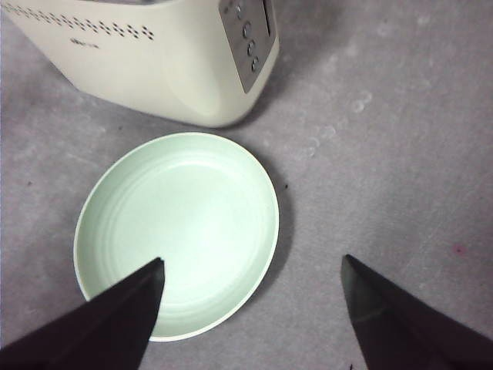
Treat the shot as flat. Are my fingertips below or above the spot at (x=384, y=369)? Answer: Above.
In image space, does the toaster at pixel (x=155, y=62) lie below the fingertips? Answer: No.
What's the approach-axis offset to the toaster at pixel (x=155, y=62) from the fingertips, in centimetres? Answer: 20.5 cm.
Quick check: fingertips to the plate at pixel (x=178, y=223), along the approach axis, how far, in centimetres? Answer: 20.8 cm.
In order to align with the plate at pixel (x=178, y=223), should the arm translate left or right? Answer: Left.
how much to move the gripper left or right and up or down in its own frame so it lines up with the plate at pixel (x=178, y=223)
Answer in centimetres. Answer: Left by 7.5 cm, down by 9.2 cm.
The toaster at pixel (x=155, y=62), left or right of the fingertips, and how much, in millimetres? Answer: Left by 82 mm.
